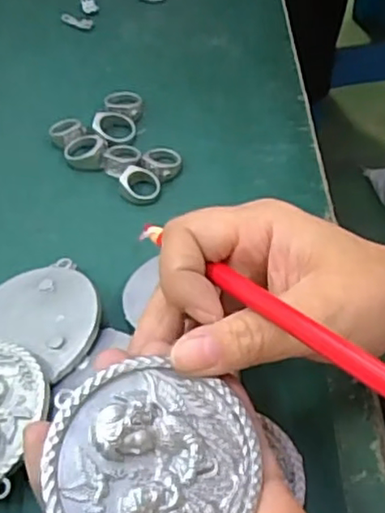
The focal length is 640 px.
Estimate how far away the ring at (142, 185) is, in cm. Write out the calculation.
Opposite edges: (119, 185), (161, 185)
Real size ≈ 2.6 cm
Size in the image = 161 - 119 = 42 px
Depth = focal length * real size / size in the image = 640 * 2.6 / 42 = 39.6 cm
